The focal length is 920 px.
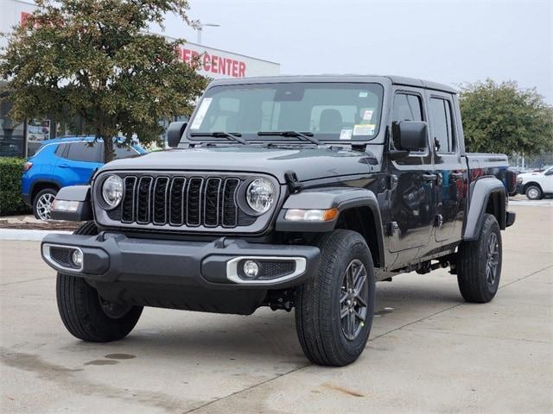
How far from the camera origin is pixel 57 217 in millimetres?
6230

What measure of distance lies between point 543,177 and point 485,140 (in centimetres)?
337

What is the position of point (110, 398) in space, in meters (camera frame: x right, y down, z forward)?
(-0.90, 1.04, 4.98)

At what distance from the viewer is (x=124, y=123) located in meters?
16.5

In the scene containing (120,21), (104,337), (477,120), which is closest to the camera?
(104,337)

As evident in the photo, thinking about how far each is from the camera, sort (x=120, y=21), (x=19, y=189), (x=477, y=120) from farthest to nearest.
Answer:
(x=477, y=120), (x=19, y=189), (x=120, y=21)

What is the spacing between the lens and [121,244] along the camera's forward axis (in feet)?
18.4

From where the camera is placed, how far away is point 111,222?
231 inches

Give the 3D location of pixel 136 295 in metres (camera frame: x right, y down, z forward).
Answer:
(-0.87, 0.56, 5.76)

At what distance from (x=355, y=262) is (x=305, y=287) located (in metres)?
0.51

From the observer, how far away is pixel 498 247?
905cm

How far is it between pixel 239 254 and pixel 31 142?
20.6m

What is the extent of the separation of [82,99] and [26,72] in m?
1.03

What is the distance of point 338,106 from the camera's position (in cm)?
695

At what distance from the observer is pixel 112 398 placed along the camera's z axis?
498 centimetres

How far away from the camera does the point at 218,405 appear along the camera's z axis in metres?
4.86

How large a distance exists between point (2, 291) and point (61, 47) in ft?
26.9

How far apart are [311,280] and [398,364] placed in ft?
3.06

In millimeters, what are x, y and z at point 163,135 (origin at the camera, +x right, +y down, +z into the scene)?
(-2187, -1382, 17828)

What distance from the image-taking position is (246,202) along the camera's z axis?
553cm

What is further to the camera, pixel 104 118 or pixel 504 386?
pixel 104 118

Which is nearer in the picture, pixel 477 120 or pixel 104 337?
pixel 104 337

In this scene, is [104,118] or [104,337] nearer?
[104,337]
